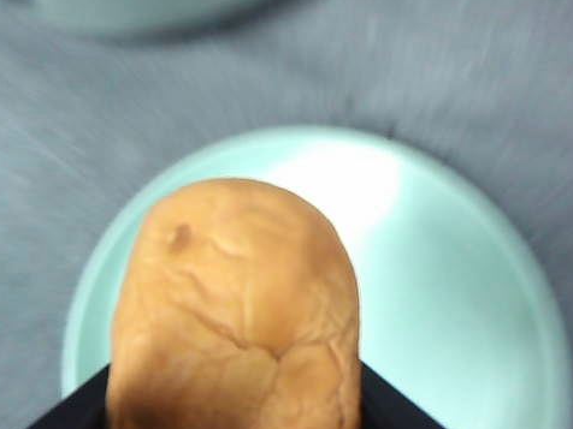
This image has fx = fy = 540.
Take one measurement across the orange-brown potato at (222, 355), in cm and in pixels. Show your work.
Physical size ≈ 4.6 cm
Endpoints: (112, 355), (356, 355)
Apparent size = 356 - 112 = 244 px
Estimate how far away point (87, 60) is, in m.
0.29
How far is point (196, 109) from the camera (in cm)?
27.3
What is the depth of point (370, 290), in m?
0.24
